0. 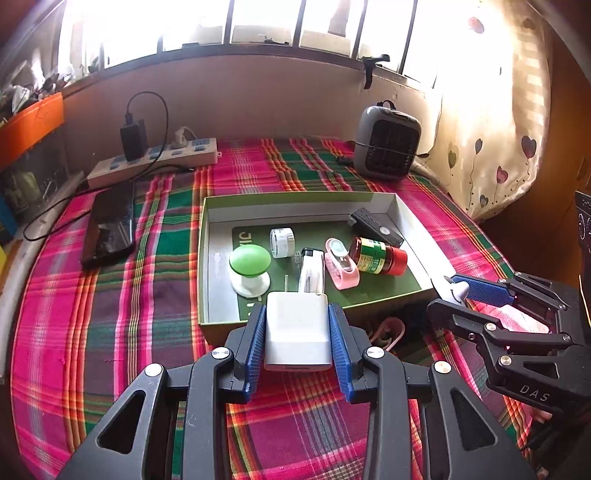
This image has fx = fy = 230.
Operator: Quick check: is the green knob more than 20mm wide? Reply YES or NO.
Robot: YES
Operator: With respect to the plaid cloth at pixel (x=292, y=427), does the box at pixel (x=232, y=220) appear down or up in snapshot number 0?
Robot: up
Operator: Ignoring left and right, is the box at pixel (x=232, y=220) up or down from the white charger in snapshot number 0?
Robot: up
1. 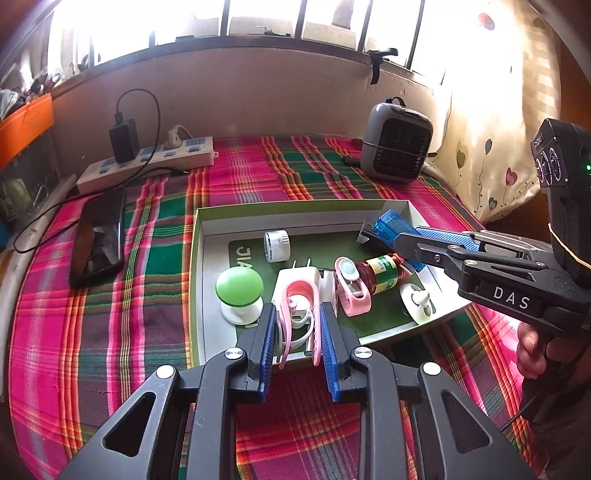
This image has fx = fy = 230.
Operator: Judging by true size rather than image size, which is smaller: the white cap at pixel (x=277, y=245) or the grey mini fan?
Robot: white cap
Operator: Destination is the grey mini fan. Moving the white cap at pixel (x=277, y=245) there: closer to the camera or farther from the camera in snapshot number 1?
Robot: farther
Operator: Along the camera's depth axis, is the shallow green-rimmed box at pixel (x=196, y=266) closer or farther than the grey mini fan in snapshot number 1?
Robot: closer
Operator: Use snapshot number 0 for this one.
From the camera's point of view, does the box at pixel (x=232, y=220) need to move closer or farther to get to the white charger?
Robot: closer
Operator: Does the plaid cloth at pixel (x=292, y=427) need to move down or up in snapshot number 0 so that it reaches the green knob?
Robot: up
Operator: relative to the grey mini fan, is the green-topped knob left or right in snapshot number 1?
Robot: left
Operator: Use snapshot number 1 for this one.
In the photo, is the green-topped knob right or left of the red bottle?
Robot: left
